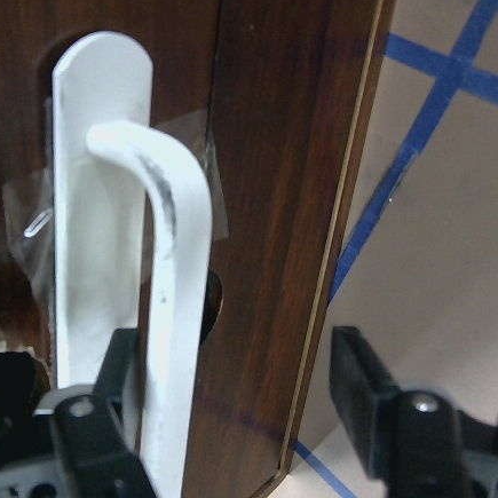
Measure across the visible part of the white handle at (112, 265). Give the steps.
True span ~ 3.9 cm
Edge pixels: (56, 266), (206, 264)
Span in the image = sqrt((206 - 56)**2 + (266 - 264)**2) = 150 px
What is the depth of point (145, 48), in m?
0.138
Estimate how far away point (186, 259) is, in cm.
12.1
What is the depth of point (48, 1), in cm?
11.4
